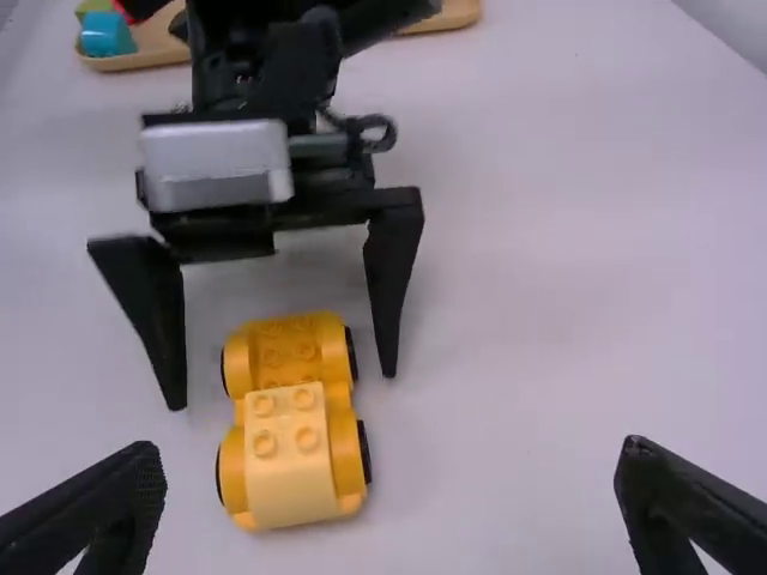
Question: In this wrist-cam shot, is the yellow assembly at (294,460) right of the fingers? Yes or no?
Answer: no

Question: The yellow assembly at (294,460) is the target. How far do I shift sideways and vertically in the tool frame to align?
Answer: 3.4 cm to the left, then 5.8 cm down

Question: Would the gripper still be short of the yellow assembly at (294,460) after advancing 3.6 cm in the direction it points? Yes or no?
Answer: yes

